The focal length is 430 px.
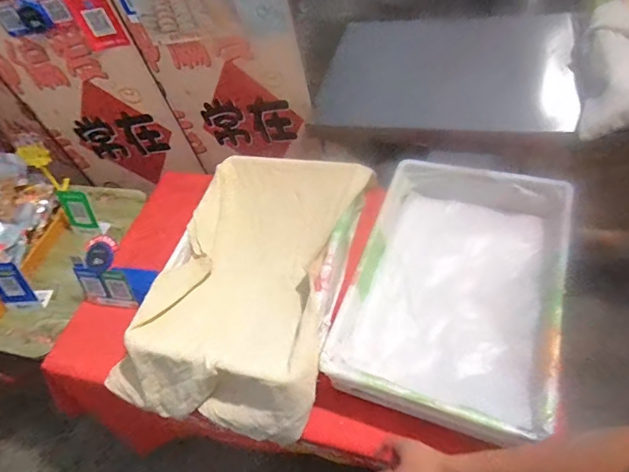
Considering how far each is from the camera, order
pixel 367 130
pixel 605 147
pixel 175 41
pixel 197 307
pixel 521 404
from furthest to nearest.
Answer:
pixel 367 130 → pixel 175 41 → pixel 605 147 → pixel 197 307 → pixel 521 404

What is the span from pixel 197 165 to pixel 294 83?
0.556 metres

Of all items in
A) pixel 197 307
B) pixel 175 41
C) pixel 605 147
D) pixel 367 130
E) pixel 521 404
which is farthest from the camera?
pixel 367 130

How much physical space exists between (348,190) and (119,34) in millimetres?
854

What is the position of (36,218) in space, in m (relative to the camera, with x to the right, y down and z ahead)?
(-0.897, -0.055, 1.401)

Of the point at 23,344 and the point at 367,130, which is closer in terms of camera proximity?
the point at 23,344

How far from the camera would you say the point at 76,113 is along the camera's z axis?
1.538m

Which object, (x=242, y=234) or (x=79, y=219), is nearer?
(x=242, y=234)

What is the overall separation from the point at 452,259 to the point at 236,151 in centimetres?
94.1

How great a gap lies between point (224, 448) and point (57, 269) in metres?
0.872

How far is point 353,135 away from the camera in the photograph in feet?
4.873

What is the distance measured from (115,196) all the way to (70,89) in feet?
1.278

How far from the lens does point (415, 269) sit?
1055mm

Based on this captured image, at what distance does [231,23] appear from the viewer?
4.136ft

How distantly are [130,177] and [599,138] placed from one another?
167.0cm

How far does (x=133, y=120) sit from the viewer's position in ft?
5.143

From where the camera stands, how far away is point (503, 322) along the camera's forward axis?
1.003m

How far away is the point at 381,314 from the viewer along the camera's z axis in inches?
38.29

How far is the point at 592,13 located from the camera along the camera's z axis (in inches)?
55.59

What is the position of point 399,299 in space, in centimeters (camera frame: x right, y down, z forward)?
(20.2, 15.0, 101.2)

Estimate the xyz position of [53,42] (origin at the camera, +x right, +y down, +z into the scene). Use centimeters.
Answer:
(-80.9, -59.9, 134.8)

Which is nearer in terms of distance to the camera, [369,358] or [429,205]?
[369,358]

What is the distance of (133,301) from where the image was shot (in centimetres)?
116.0
